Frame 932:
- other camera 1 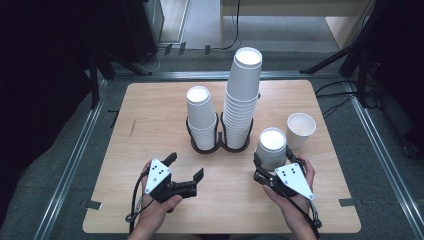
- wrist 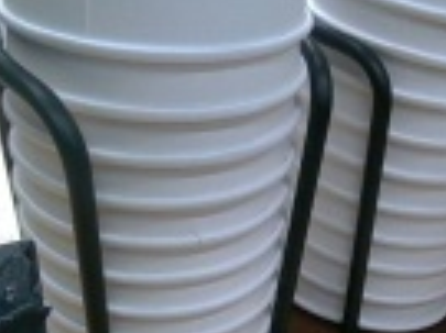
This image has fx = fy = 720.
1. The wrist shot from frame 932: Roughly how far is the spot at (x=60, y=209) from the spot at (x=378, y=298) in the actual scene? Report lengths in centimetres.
13.3
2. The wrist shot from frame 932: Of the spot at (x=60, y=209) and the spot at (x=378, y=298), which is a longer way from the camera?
spot at (x=378, y=298)
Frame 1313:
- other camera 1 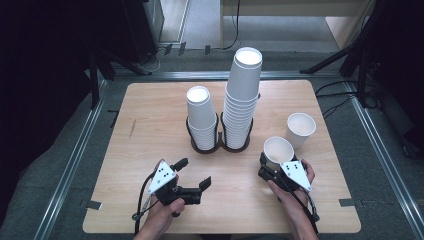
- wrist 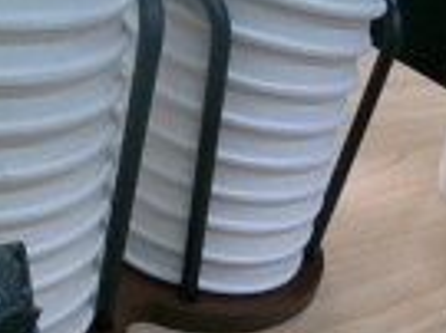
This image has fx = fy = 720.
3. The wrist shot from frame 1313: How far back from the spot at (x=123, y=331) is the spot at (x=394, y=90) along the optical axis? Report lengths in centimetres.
32.4
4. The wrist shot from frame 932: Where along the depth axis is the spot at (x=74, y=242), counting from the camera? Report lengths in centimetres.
19.7
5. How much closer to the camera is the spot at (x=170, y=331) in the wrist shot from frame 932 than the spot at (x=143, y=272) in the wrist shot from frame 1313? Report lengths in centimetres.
6.1
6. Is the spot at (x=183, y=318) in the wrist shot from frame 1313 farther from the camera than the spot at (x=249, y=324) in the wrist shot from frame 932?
Yes.
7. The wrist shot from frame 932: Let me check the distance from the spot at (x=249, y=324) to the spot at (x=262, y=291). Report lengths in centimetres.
1.2
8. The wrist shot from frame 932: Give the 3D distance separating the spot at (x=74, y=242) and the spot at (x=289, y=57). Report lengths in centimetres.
7.6
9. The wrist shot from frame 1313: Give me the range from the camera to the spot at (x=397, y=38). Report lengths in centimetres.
27.3
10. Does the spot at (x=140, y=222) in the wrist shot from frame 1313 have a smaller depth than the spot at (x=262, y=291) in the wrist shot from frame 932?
No.
